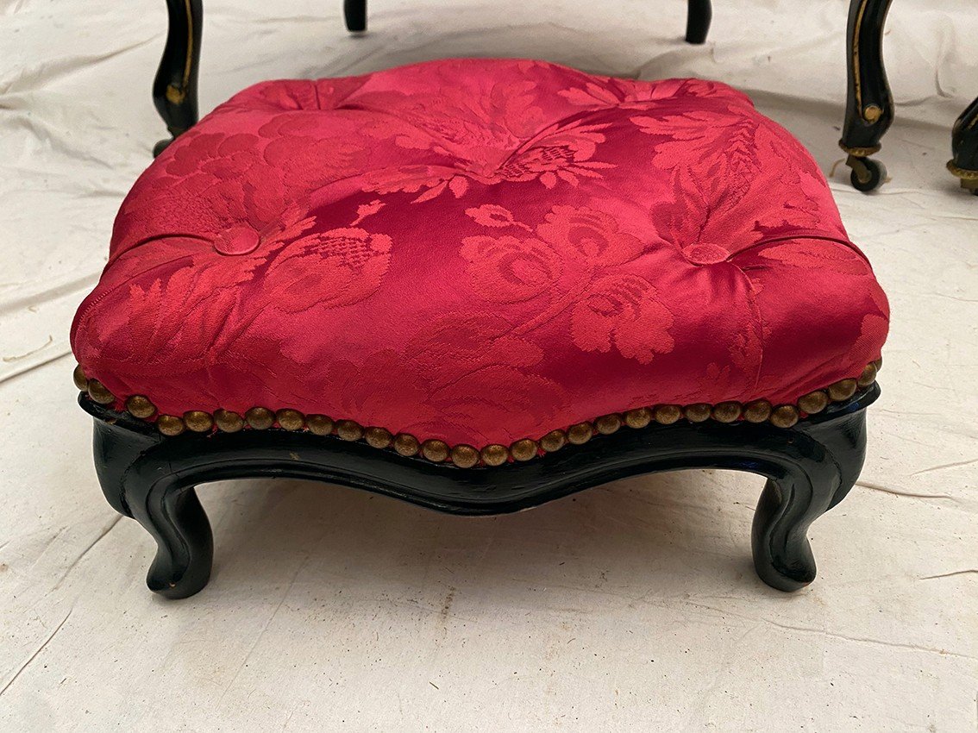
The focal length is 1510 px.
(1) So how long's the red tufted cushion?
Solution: ~35.5 centimetres.
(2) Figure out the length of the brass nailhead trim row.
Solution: ~37.6 centimetres.
